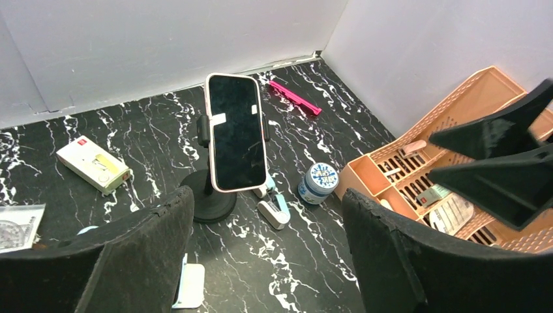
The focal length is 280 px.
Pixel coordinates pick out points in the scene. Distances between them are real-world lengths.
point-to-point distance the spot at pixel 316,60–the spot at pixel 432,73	13.9 in
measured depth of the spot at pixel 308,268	20.6 in
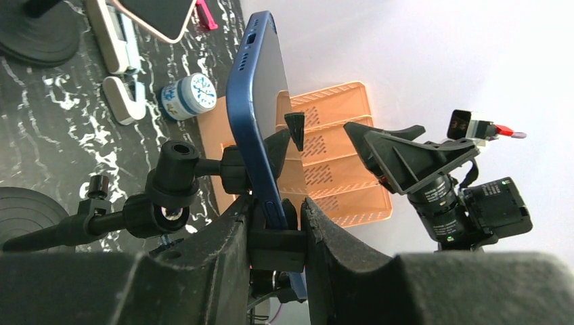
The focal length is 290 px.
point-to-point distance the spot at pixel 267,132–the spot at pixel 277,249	1.8 in
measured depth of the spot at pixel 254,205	5.1 in
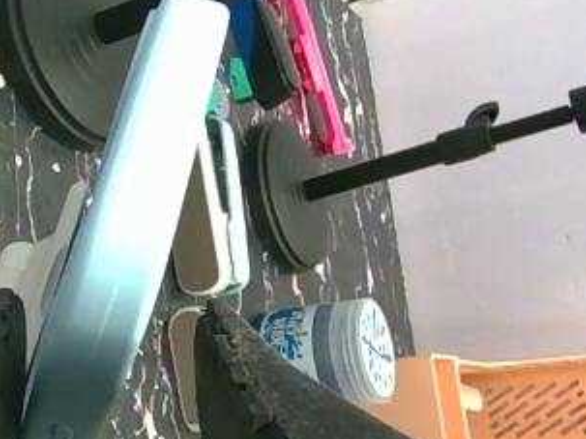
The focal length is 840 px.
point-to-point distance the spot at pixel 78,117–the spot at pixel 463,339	23.7 in
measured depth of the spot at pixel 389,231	34.7 in
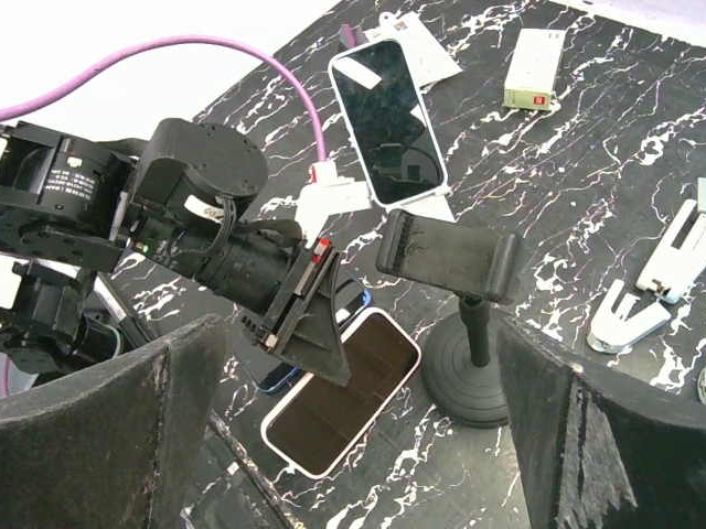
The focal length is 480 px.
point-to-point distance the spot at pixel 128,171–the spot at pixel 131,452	11.3 in
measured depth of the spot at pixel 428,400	17.1 in
